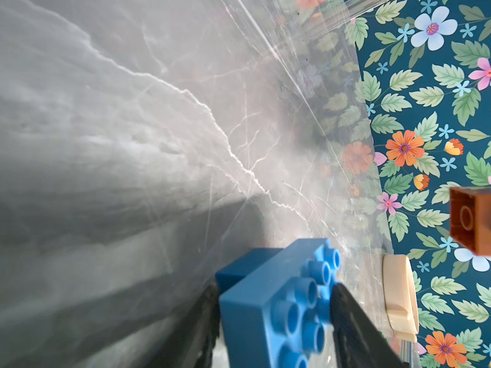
Q: Which way should the end effector shift to line up with the orange brick at (x=479, y=222), left or right?
A: right
Q: How much further along its pointing direction must the tool tip go to reach the level of the orange brick at (x=479, y=222) in cm? Leave out the unit.
A: 3.4
Q: What about the longer light-blue lego brick at (x=273, y=307), within 6.6 centimeters of the jaw tips?
A: yes
